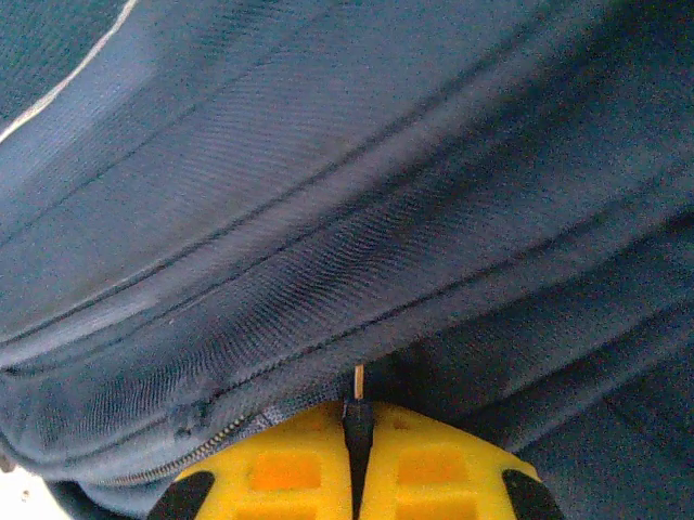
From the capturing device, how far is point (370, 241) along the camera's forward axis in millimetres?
80

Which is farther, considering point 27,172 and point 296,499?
point 27,172

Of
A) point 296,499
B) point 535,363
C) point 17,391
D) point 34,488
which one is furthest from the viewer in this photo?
point 34,488

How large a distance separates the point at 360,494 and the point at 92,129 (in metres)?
0.09

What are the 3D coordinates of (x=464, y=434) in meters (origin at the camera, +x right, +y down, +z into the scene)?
(0.021, 0.030, 0.075)

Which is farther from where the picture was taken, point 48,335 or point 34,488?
point 34,488

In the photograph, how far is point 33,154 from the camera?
0.300 feet

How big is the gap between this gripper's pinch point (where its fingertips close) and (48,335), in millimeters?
73

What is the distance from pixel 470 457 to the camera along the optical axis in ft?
0.22

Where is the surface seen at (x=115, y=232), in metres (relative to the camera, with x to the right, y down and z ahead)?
(-0.049, -0.007, 0.090)

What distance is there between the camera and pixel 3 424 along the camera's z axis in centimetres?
10.5

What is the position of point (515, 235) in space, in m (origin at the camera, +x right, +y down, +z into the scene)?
(0.030, -0.005, 0.076)

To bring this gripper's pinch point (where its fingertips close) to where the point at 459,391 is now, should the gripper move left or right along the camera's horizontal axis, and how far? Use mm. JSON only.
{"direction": "right", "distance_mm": 23}

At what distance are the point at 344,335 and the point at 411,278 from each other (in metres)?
0.02

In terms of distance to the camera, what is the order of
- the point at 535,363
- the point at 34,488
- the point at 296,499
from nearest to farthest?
1. the point at 296,499
2. the point at 535,363
3. the point at 34,488

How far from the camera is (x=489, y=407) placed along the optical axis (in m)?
0.09

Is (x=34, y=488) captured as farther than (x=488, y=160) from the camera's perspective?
Yes

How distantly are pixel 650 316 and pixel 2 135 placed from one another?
14.1 centimetres

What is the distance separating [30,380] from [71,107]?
0.223 feet

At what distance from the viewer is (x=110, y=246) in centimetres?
9.1

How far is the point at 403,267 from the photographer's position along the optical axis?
79 millimetres

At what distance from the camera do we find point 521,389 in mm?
87

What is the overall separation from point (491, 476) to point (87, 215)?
0.307 ft

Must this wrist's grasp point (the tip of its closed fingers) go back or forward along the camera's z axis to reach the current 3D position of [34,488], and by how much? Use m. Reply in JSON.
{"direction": "forward", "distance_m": 0.227}

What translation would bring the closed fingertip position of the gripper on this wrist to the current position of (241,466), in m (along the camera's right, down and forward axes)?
(-0.017, -0.004, -0.028)

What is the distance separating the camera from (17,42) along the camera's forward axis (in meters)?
0.09

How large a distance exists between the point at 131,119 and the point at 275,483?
2.94 inches
